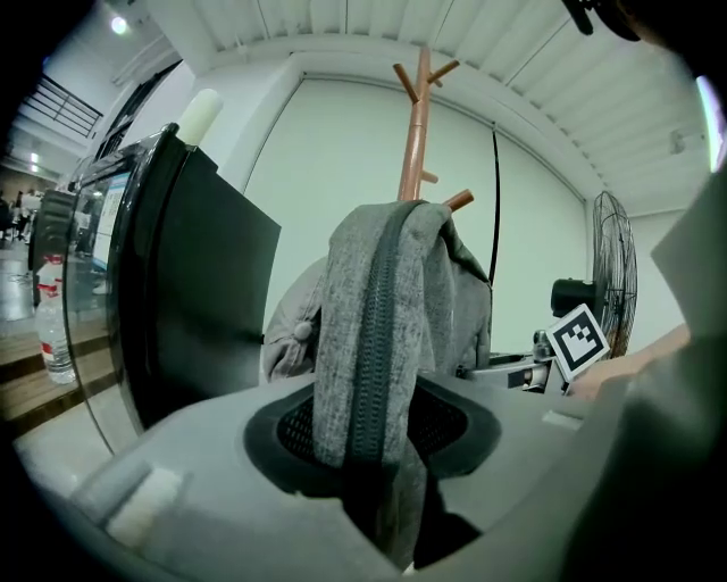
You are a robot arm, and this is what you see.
Measured from the camera, the spot at x=231, y=219 is 24.4 cm away.
From the lens, the spot at x=264, y=197 is about 91.0 cm away.
The difference in camera distance, the spot at x=508, y=182 minus the spot at x=231, y=280, is 72.9 cm.
The camera depth at the spot at x=510, y=215 is 102.0 cm.
A string stretched from the spot at x=518, y=257 to the spot at x=508, y=182 would measure 62.5 cm.
Relative to the camera, the spot at x=377, y=181 sits at a depth of 95.7 cm.
The distance between the camera and the spot at x=518, y=257 comes out to 103.5 cm.
The distance from the spot at x=510, y=215 to the spot at x=264, y=197 is 175.0 cm.
